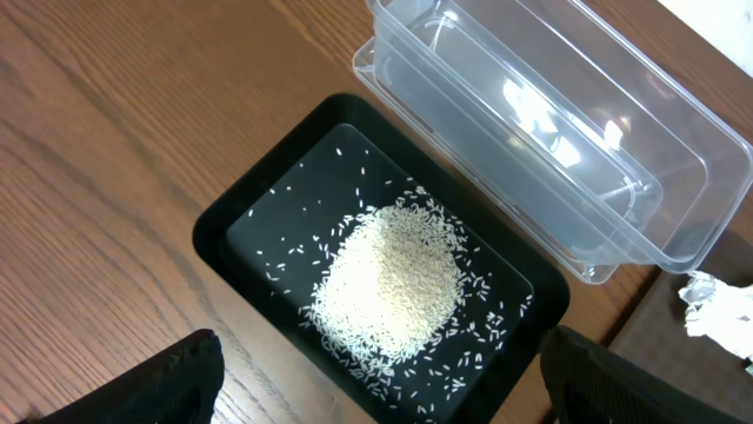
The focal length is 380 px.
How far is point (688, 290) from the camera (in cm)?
34.9
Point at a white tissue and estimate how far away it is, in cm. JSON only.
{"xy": [720, 304], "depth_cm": 34.5}
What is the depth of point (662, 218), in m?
0.329
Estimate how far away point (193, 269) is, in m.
0.323
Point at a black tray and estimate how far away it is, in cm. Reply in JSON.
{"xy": [297, 213], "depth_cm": 34.2}
